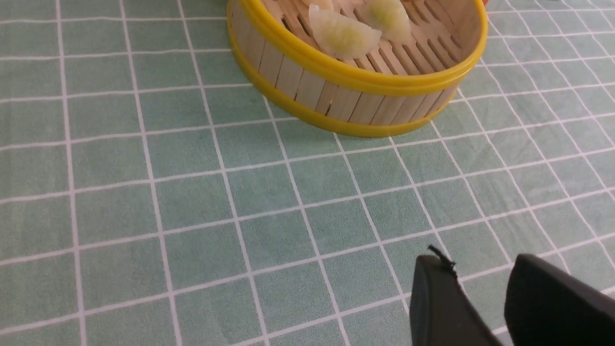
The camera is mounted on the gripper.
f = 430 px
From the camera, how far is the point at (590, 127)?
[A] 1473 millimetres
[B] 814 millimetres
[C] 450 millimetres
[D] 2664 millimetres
[C]
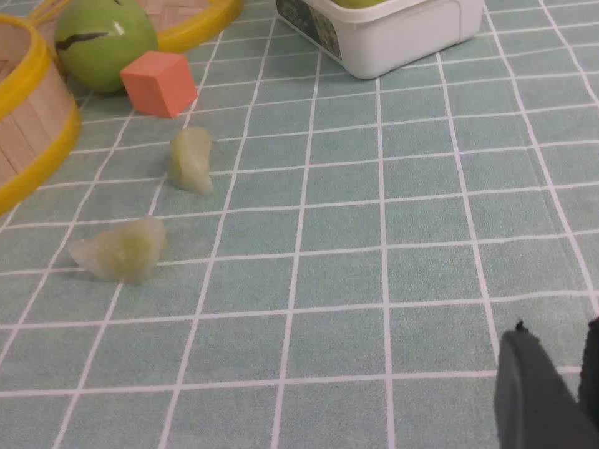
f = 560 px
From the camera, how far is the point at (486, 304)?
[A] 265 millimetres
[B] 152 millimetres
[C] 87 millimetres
[A]
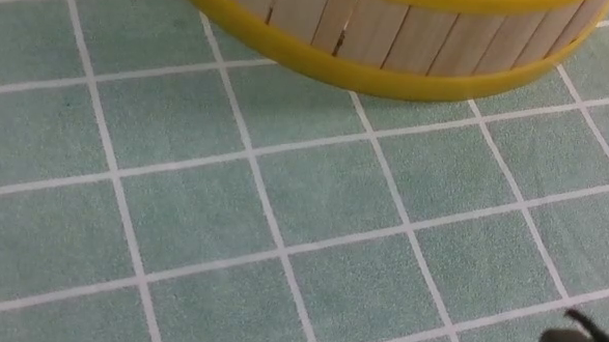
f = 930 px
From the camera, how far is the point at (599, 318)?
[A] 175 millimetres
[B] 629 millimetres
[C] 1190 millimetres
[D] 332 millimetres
[D]
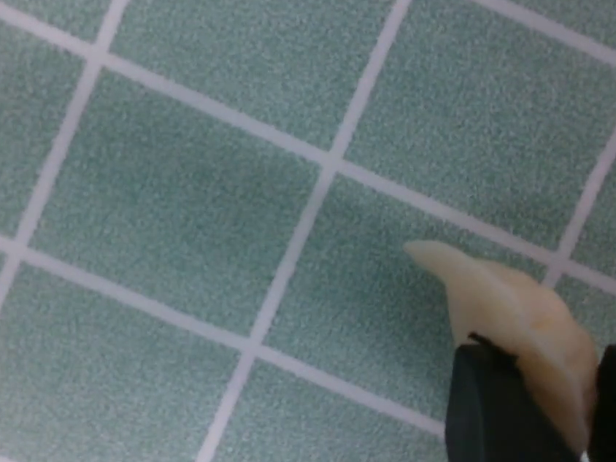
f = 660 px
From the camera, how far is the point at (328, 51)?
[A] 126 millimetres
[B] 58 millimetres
[A]
